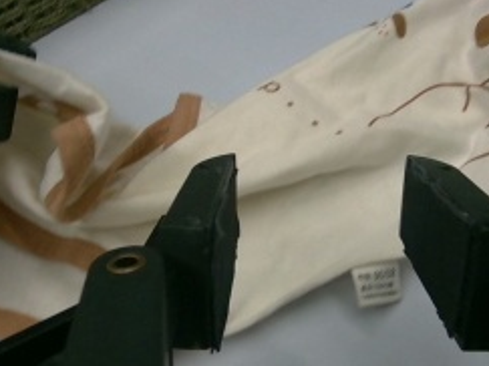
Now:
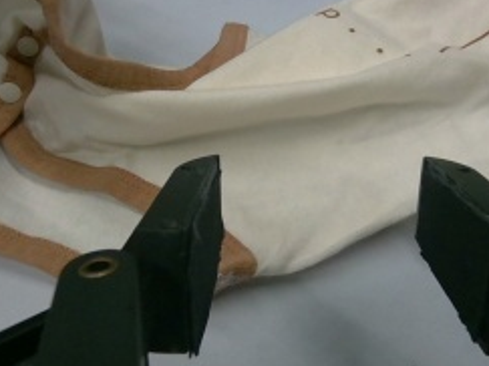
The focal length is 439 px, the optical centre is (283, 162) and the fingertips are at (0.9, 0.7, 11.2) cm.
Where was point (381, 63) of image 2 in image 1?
[316, 136]
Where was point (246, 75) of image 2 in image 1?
[195, 153]
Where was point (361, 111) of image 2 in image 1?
[299, 182]
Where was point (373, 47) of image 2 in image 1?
[309, 120]
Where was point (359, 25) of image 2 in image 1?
[297, 97]
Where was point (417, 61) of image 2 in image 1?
[350, 131]
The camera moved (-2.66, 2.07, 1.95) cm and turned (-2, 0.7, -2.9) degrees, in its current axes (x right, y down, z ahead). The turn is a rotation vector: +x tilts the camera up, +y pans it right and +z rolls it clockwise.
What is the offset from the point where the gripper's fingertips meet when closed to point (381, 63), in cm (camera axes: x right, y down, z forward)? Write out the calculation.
Same point in image 1: (316, 136)
Lens distortion: small
Corrected for the turn = (316, 136) rotated by (2, -0.7, 2.9) degrees = (312, 122)
Shift in x = 312 - 381 = -69 px
Pixels from centre = 312 - 283 = 29 px
Depth = (focal length * move right - pixels from centre * move ahead) / shift = (439 * (-2.66) - 29 * 1.95) / (-69) = (-1167.74 - 56.55) / (-69) = -1224.29 / (-69) = 17.7 cm
Right of the camera = (x - centre x) * depth / focal length = (381 - 283) * 17.7 / 439 = 4.0 cm
Down from the camera = (y - centre y) * depth / focal length = (63 - 162) * 17.7 / 439 = -4.0 cm
From the fingertips = (right, down, depth) - fingertips = (4.0, -4.0, 17.7) - (0.9, 0.7, 11.2) = (3.1, -4.7, 6.5) cm
If I closed now, would that point be between the fingertips? no
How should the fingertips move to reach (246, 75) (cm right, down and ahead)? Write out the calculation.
Same point in image 1: (195, 153)
Lens distortion: small
Corrected for the turn = (195, 153) rotated by (2, -0.7, 2.9) degrees = (190, 133)
Shift in y = 133 - 75 = 58 px
Pixels from centre = 133 - 162 = -29 px
Depth = (focal length * move down - pixels from centre * move ahead) / shift = (439 * 2.07 - (-29) * 1.95) / 58 = (908.73 - (-56.55)) / 58 = 965.28 / 58 = 16.6 cm
Right of the camera = (x - centre x) * depth / focal length = (246 - 283) * 16.6 / 439 = -1.4 cm
Down from the camera = (y - centre y) * depth / focal length = (75 - 162) * 16.6 / 439 = -3.3 cm
From the fingertips = (right, down, depth) - fingertips = (-1.4, -3.3, 16.6) - (0.9, 0.7, 11.2) = (-2.3, -4.0, 5.4) cm
If I closed now, would that point be between the fingertips? no
